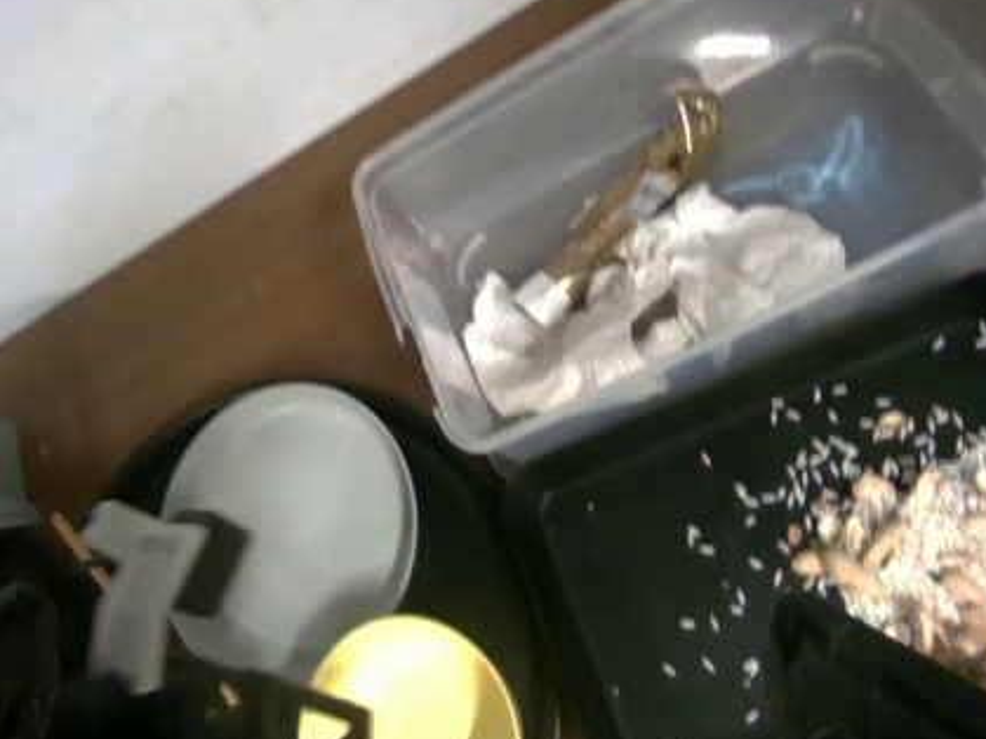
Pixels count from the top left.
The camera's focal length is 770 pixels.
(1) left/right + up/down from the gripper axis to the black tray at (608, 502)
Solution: 109 millimetres to the right and 178 millimetres down
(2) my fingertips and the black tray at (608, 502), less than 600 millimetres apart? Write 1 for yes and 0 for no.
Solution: 1
